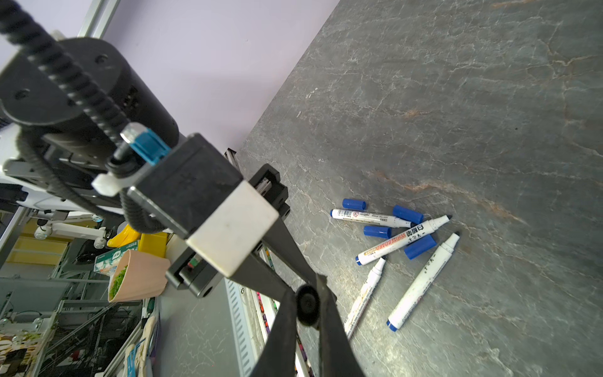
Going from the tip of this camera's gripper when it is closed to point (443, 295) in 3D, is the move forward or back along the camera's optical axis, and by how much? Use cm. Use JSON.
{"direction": "forward", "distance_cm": 13.1}

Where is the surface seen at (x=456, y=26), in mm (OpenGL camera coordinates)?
(228, 220, -320)

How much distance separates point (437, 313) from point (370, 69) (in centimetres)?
38.0

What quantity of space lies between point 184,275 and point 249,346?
12.59 inches

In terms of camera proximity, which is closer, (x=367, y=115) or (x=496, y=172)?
(x=496, y=172)

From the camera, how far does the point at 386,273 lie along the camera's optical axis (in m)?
0.27

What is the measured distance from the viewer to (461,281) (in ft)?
0.72

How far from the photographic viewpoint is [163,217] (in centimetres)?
7.3

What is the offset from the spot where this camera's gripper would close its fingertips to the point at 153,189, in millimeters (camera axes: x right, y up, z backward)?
(-51, 48, 23)

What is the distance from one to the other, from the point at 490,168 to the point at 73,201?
0.41 metres

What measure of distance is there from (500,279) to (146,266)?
0.81 metres

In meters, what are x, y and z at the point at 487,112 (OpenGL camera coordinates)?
(0.219, 0.077, -0.253)

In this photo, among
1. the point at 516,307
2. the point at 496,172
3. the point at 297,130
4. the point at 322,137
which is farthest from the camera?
the point at 297,130

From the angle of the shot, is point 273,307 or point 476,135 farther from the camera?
point 273,307

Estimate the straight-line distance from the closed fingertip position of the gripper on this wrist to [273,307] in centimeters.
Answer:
32.3

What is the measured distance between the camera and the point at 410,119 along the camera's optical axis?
317mm

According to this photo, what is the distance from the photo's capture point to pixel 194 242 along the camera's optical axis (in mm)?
75

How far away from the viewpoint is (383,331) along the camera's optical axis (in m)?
0.25

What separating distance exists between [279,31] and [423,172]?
53.2 centimetres

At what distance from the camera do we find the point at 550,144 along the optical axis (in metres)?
0.21

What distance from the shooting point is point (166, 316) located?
0.61 m

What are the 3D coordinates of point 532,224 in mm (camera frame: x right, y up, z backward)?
(214, -38, -199)

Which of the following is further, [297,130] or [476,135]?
[297,130]

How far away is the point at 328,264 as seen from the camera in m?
0.33

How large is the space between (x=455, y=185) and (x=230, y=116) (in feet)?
2.01

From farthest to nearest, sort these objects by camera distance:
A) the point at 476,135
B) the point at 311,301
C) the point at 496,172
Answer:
the point at 476,135, the point at 496,172, the point at 311,301

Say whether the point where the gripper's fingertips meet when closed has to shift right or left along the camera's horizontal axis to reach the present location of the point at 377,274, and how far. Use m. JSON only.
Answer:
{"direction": "right", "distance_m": 0.092}
